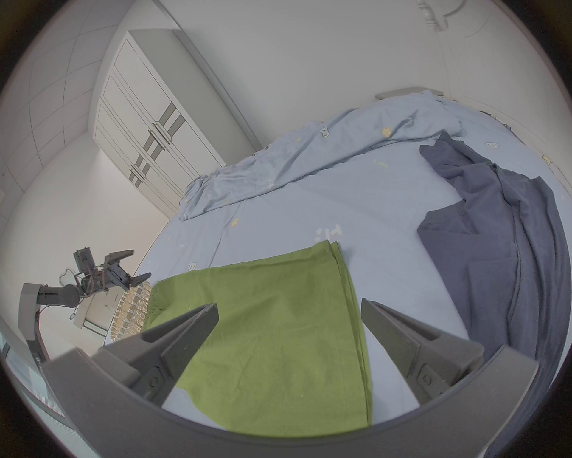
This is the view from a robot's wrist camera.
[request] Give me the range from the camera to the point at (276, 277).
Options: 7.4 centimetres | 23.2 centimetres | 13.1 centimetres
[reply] 23.2 centimetres
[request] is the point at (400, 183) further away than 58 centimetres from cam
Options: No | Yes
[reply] No
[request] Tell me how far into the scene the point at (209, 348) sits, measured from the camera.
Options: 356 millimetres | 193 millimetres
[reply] 193 millimetres
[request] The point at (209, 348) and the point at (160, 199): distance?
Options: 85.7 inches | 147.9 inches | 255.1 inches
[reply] 85.7 inches
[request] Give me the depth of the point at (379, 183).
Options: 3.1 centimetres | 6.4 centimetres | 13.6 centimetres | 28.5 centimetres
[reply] 28.5 centimetres
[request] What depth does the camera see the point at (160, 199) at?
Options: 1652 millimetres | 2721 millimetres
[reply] 1652 millimetres
